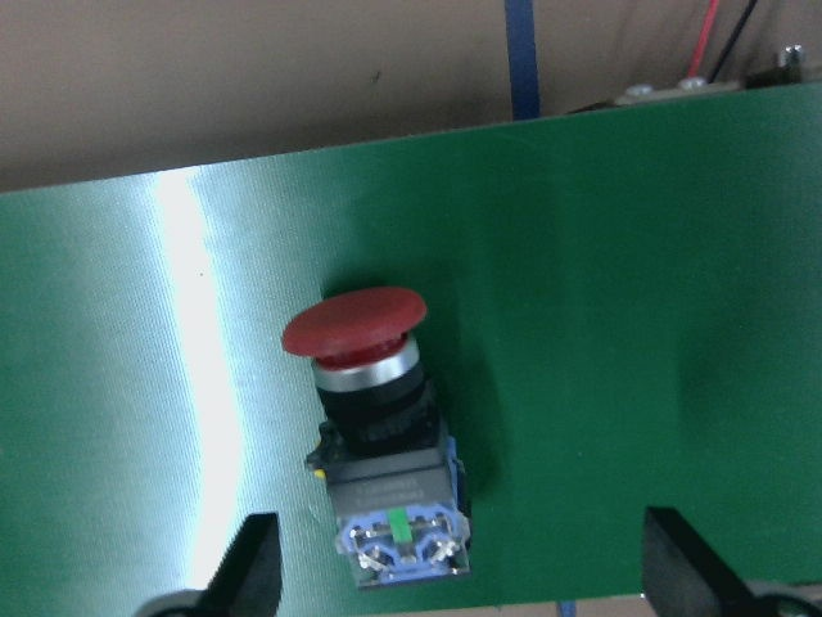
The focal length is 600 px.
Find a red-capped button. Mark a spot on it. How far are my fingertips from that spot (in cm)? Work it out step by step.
Where the fingertips would meet: pixel (457, 523), depth ≈ 16.0 cm
Red-capped button: pixel (357, 327), depth ≈ 14.7 cm
Forward = object depth - fingertip depth = 14.7 - 16.0 = -1.3 cm
Right of the fingertips ≈ -2.6 cm
Down from the fingertips ≈ -5.3 cm
Straight-line distance = √(forward² + right² + down²) = √((-1.3)² + (-2.6)² + (-5.3)²) = 6.0 cm
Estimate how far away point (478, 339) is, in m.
0.177
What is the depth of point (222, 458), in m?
0.191
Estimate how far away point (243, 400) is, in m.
0.186
